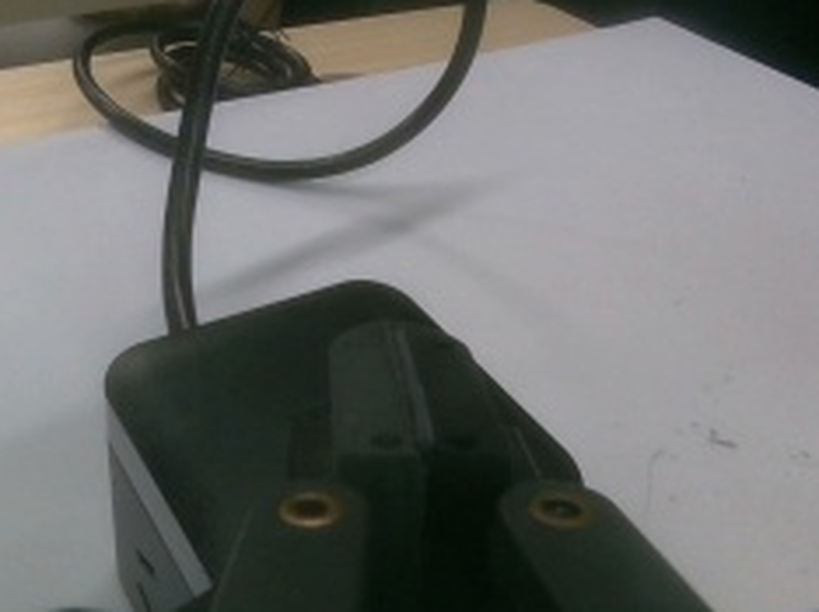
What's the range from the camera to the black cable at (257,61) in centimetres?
Close to 36.8 cm.
